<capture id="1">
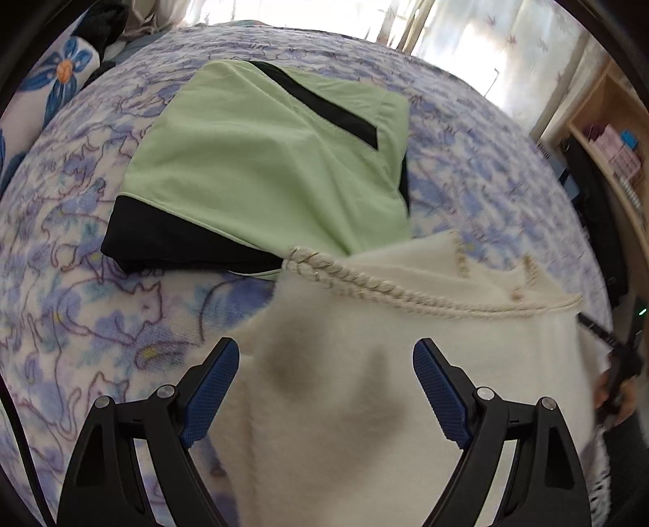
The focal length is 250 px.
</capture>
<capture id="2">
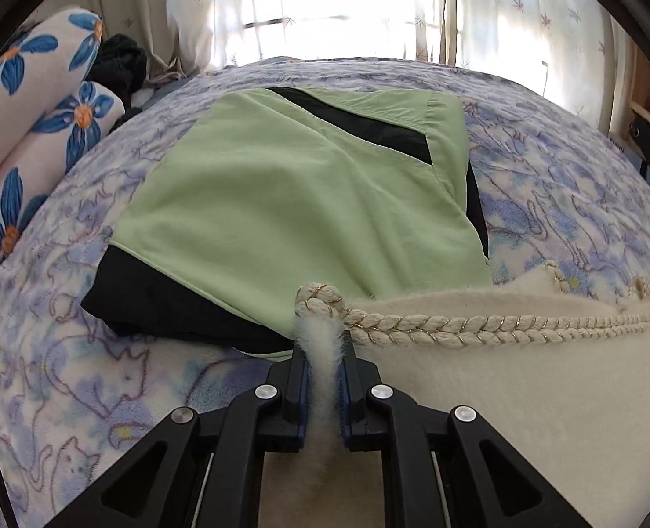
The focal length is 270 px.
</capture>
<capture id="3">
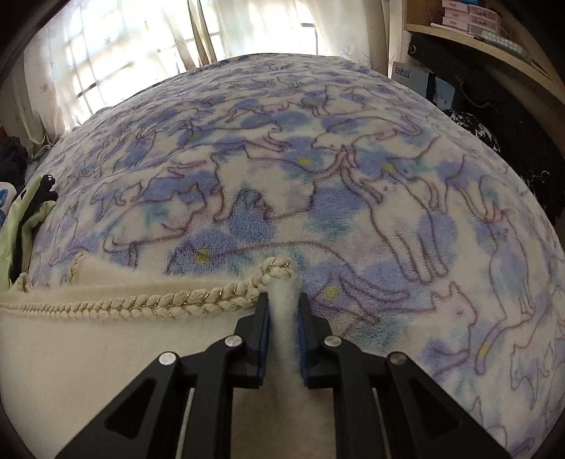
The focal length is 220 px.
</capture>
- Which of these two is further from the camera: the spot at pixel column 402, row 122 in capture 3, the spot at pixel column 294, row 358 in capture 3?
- The spot at pixel column 402, row 122 in capture 3
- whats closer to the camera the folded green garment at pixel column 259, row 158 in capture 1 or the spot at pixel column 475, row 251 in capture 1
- The folded green garment at pixel column 259, row 158 in capture 1
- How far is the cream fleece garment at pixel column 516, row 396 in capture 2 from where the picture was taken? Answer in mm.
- 84 mm
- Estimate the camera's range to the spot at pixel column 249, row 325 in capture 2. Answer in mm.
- 127 mm
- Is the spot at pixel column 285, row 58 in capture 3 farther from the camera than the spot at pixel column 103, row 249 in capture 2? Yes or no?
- Yes
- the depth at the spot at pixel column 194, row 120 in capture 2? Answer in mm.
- 364 mm
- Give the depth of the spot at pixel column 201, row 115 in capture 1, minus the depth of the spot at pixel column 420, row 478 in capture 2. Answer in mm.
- 147 mm
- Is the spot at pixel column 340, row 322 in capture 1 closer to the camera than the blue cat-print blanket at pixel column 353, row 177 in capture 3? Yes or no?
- Yes
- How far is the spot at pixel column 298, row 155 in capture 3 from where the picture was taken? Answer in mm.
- 201 mm
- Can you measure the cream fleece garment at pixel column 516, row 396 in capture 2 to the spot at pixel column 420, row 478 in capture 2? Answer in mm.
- 76 mm
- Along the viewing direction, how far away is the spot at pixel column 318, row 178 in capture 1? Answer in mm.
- 196 mm
